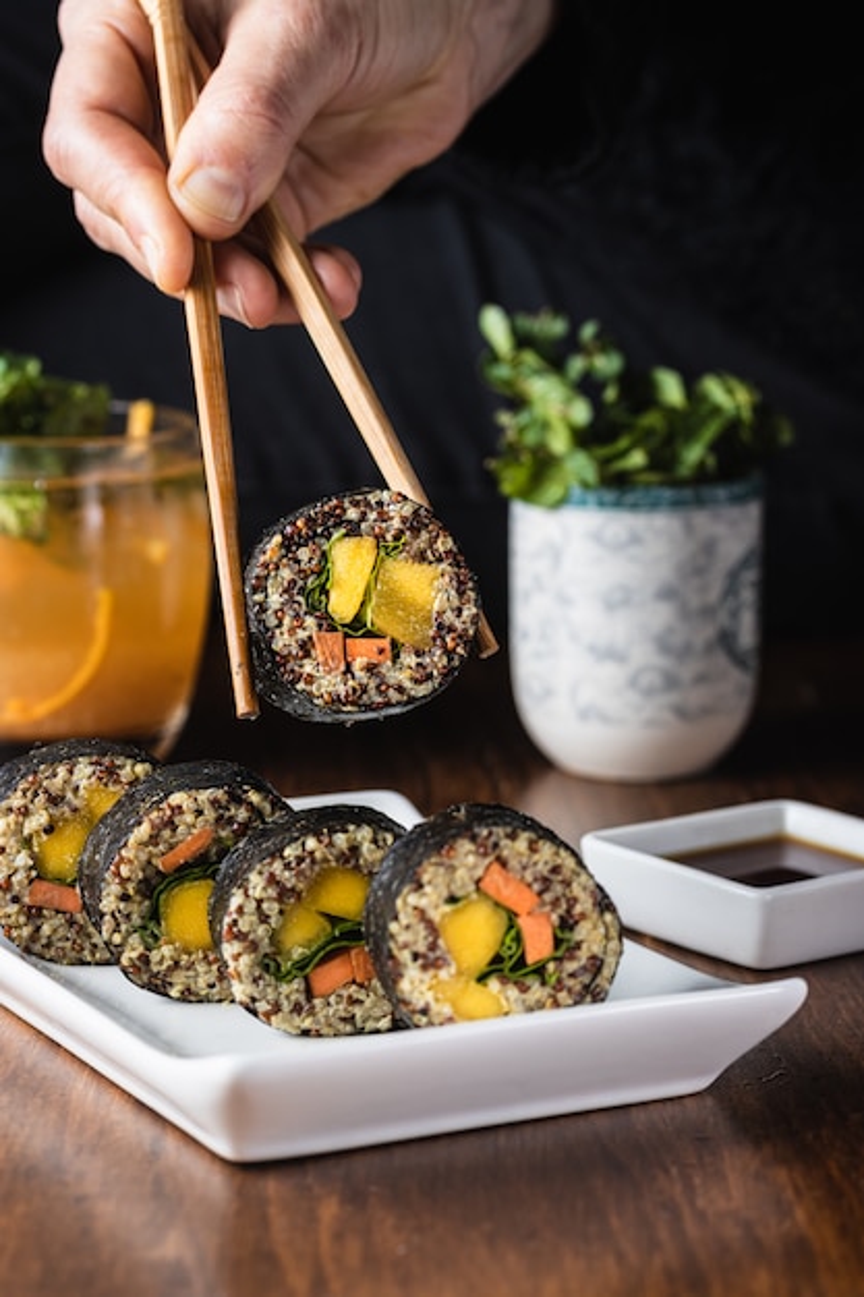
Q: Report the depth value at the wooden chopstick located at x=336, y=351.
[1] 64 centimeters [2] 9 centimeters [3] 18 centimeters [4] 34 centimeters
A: [1]
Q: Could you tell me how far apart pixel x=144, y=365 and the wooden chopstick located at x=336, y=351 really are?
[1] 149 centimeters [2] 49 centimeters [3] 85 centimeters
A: [2]
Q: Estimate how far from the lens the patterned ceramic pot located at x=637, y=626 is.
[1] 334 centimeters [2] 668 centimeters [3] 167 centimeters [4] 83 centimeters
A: [4]
